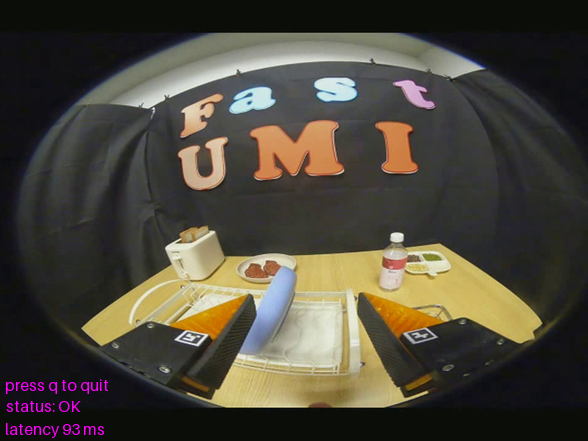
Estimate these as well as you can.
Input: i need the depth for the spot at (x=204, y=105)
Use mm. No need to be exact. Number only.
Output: 717
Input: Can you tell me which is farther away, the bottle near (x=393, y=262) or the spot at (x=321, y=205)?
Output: spot at (x=321, y=205)
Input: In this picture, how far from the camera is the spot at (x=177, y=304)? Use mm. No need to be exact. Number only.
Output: 427
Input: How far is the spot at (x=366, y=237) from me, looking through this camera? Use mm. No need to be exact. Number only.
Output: 726
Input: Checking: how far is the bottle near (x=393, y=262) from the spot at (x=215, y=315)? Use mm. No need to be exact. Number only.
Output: 398
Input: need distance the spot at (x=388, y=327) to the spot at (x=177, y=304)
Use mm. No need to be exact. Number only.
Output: 536
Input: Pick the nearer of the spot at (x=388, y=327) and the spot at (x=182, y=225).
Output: spot at (x=388, y=327)
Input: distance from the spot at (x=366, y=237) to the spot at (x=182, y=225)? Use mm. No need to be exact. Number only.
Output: 829
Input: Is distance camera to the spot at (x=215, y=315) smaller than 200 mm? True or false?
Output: true
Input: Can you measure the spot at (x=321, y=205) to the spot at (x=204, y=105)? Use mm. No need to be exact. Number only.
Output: 755
